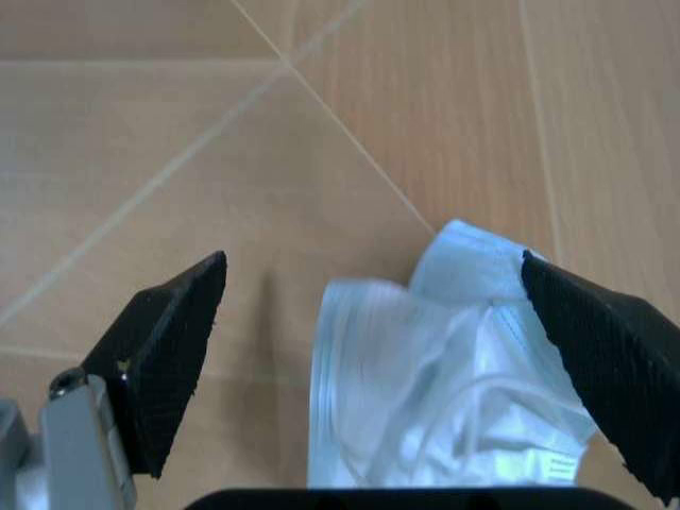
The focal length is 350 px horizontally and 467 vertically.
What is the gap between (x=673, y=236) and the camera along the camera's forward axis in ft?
0.49

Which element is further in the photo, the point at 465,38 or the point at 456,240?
the point at 465,38

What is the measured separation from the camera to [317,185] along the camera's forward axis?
0.17 metres

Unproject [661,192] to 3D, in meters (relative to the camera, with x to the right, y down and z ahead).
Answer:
(0.150, -0.022, 0.156)

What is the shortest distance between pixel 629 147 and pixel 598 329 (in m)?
0.12

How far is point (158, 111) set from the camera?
0.20 meters

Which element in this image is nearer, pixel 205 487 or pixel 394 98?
pixel 205 487

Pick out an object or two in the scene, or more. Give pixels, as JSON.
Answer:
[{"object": "wrapper", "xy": [446, 371]}]

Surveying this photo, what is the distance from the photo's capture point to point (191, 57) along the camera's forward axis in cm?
20.8

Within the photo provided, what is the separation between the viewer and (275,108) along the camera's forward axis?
0.19 meters

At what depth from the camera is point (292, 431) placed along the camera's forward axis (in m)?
0.14

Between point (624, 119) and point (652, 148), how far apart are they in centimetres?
1.6

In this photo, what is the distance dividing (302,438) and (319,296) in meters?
0.04

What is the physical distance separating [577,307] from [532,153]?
3.59 inches

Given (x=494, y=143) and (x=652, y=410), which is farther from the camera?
(x=494, y=143)

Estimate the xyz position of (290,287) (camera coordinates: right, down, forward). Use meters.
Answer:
(-0.021, 0.010, 0.157)

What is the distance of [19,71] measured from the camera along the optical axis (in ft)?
0.71

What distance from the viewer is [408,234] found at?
160mm
